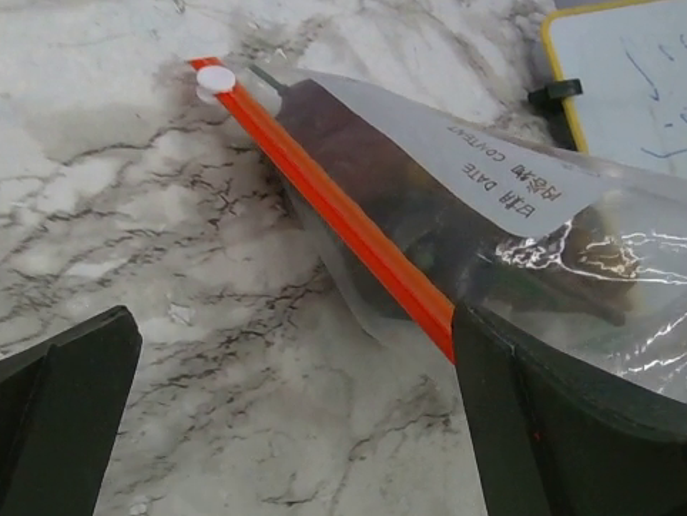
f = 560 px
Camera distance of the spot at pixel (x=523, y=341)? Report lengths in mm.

That's 114 mm.

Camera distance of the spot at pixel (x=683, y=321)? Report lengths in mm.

That's 163 mm.

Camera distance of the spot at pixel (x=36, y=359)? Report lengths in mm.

That's 99 mm.

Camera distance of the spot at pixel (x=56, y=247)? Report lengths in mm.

That's 190 mm.

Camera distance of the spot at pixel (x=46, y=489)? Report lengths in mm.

That's 96 mm.

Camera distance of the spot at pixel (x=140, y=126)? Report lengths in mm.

That's 224 mm.

